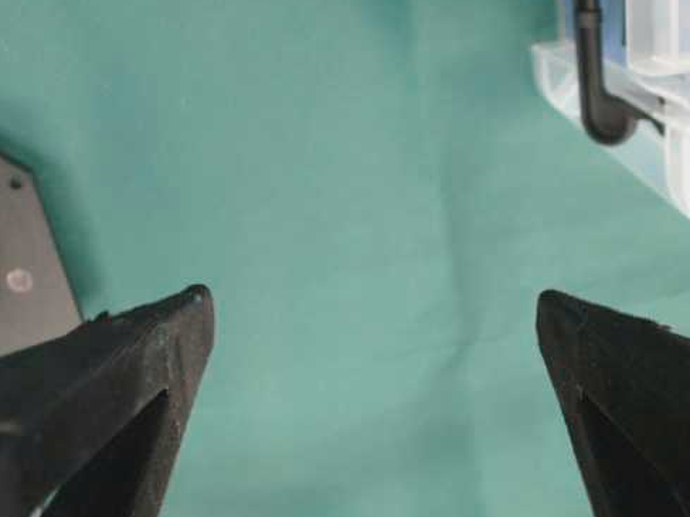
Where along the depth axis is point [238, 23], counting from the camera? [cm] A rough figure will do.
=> about 40 cm
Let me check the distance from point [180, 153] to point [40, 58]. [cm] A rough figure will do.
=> about 7 cm
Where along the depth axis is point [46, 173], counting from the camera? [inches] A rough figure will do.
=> about 16 in
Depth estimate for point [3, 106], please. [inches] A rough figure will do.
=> about 16 in
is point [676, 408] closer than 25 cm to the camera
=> yes
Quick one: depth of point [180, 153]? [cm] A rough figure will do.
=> about 42 cm
